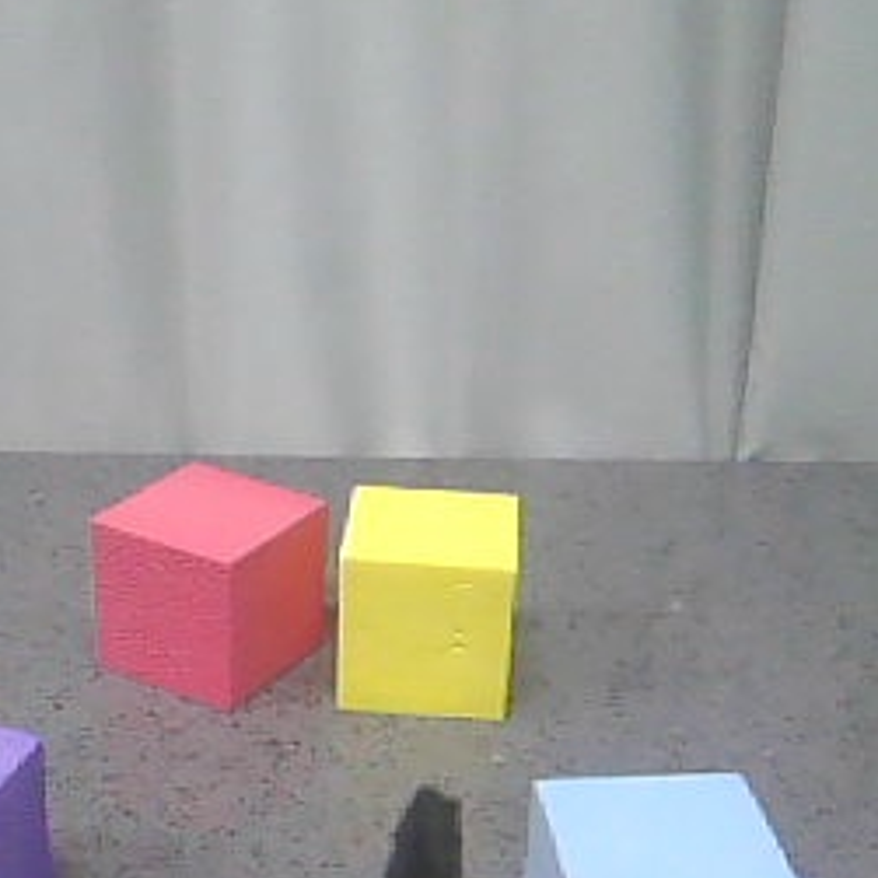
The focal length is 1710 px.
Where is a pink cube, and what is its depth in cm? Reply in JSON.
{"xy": [215, 557], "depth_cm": 57.8}
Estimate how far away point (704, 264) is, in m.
0.771
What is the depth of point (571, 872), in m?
0.435
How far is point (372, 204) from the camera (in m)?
0.756
